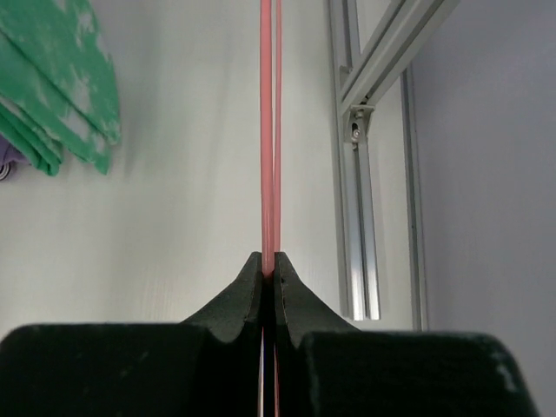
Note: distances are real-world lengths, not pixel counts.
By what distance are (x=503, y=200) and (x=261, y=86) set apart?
35.3 centimetres

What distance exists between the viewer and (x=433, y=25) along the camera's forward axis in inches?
12.37

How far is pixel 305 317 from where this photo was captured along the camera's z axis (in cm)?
7.8

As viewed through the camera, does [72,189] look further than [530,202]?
Yes

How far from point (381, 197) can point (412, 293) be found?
0.150 m

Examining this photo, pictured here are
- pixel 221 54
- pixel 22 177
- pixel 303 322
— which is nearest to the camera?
pixel 303 322

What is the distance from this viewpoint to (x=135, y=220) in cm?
46.7

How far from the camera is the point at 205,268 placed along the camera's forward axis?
1.533 ft

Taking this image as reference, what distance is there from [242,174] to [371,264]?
8.75 inches

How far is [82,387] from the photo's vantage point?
0.029 metres

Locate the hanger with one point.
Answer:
(270, 130)

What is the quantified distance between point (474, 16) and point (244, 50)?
0.327m

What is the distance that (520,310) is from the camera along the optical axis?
0.361 m

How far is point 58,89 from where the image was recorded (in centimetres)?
30.6

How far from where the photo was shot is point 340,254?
0.497 metres

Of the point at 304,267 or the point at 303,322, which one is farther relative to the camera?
the point at 304,267

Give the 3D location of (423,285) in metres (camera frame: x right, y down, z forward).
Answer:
(0.221, 0.113, 0.515)

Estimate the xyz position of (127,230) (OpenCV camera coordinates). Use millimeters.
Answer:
(-205, 26, 462)
